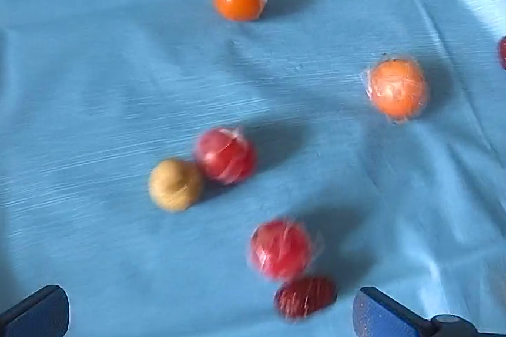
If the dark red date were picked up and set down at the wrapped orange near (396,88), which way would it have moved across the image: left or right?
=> Right
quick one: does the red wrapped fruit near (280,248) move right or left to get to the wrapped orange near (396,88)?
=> Right
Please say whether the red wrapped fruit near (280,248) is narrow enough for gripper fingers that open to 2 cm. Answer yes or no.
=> No
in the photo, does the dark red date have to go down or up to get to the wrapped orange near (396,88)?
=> Up
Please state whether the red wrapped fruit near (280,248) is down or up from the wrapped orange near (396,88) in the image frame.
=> Down
